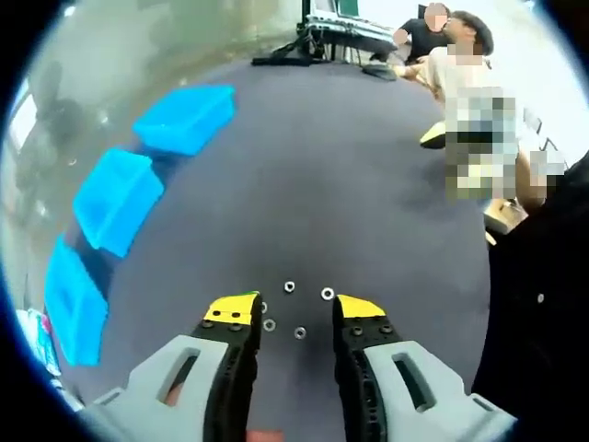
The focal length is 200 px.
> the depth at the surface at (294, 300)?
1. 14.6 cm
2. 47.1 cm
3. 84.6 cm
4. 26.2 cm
1
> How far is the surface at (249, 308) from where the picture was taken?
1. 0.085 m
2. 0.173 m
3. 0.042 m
1
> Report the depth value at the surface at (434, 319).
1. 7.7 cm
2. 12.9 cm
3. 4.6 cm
2
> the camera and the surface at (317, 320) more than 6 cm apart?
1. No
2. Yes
2
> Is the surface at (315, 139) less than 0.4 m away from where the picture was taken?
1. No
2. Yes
2
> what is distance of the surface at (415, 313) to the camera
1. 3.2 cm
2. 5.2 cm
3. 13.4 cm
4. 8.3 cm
3
